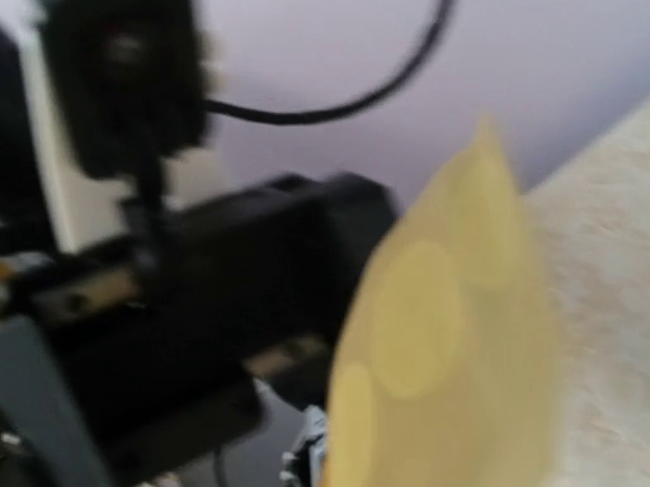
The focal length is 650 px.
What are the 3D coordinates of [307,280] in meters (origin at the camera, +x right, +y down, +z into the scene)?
(-0.005, 0.011, 0.191)

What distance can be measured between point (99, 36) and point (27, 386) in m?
0.078

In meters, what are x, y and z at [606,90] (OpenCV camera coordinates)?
(0.319, -0.174, 0.693)

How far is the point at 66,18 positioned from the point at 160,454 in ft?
0.405

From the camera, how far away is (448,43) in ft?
2.170

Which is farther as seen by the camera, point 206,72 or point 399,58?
point 399,58

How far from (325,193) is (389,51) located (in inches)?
20.51

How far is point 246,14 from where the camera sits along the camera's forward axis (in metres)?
0.637

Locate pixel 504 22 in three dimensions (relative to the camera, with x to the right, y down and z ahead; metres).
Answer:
(0.190, -0.234, 0.654)

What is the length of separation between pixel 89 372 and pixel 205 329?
1.36 inches

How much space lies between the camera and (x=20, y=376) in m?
0.137

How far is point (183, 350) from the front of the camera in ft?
0.596

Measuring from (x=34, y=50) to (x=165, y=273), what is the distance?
0.219 feet

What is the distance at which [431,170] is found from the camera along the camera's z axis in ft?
2.379

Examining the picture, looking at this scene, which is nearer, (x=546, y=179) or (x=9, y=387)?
(x=9, y=387)

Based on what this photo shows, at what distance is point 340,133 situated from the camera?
0.700 meters

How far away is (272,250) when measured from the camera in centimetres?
18.1

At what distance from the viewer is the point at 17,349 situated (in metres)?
0.141

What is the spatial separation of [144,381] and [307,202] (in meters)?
0.069

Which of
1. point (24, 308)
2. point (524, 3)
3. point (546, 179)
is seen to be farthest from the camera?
point (546, 179)

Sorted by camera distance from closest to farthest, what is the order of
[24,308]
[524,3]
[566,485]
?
[24,308], [566,485], [524,3]

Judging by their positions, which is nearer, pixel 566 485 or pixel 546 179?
pixel 566 485

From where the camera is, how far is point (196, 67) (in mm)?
144
